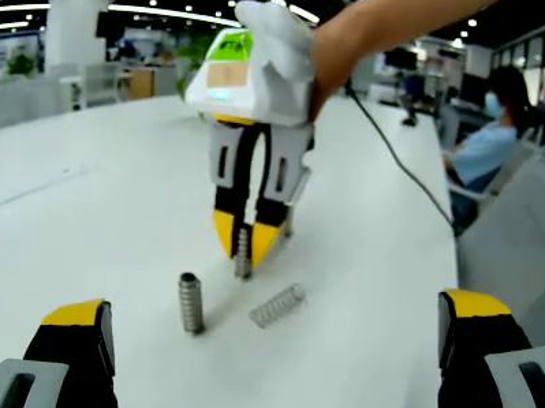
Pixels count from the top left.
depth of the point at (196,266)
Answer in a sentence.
That's 27.8 cm.

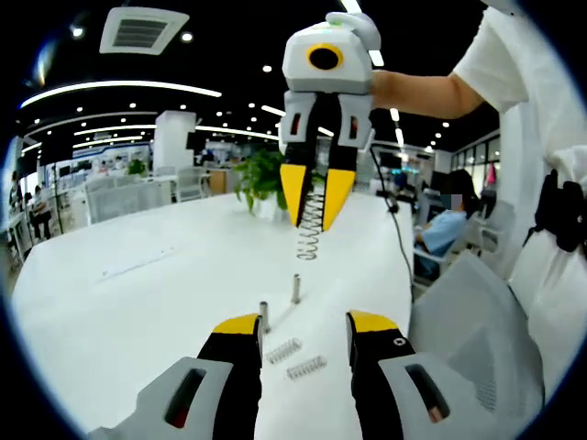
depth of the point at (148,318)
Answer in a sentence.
That's 22.5 cm.

